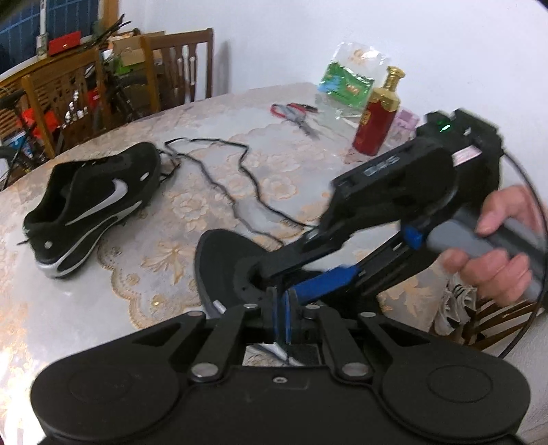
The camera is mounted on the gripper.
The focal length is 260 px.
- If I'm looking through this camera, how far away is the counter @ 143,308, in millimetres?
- 280 mm.
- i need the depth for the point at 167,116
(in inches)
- 23.5 in.
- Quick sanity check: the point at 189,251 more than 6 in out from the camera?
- Yes.
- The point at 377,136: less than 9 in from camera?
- No.
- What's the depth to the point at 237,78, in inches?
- 47.7 in.
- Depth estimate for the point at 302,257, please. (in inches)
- 6.3 in.
